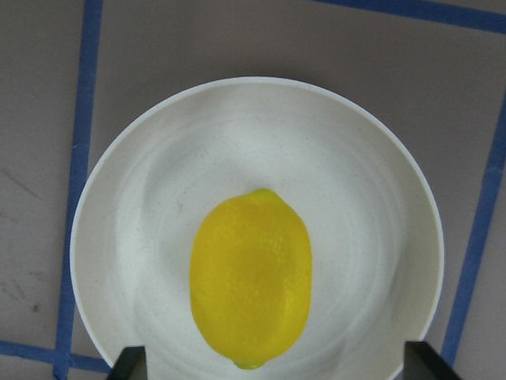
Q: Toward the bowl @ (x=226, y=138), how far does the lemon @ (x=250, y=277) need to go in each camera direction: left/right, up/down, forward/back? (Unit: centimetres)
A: 1.3 left; 6.9 up; 4.2 forward
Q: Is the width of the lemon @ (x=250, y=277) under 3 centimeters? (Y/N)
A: N
